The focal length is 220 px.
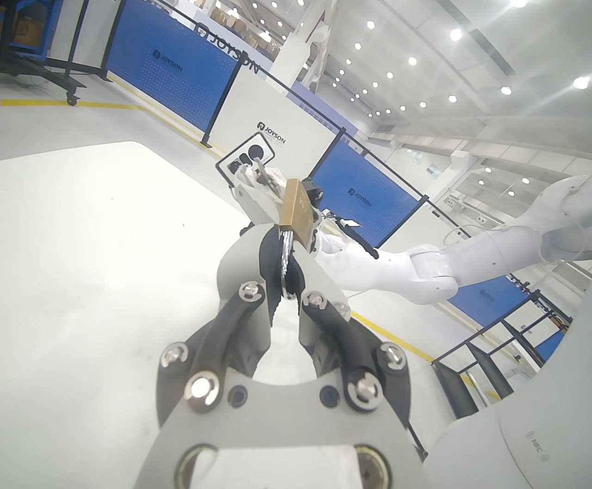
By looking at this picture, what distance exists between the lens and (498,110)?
4143 millimetres

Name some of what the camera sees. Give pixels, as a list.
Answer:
- key (261, 170)

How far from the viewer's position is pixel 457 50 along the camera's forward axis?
3576 millimetres

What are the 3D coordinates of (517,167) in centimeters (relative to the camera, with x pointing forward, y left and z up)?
(435.7, -491.5, 162.6)

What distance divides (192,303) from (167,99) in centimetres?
326.2

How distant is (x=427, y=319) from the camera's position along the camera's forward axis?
9.575ft

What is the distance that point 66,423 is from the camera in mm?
173

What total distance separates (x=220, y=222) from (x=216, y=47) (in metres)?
2.86

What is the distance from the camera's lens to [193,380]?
0.06 m

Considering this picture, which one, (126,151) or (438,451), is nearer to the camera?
(438,451)

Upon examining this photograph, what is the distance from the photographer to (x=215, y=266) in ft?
1.45

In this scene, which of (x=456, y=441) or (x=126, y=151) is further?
(x=126, y=151)

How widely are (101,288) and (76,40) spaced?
10.030ft

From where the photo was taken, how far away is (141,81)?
8.392 feet

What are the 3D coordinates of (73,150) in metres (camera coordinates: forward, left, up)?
(0.421, 0.436, 0.191)

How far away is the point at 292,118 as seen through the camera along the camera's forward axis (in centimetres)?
264.2

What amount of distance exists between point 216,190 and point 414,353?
2.51m

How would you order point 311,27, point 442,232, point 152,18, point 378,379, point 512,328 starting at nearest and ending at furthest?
1. point 378,379
2. point 512,328
3. point 152,18
4. point 442,232
5. point 311,27
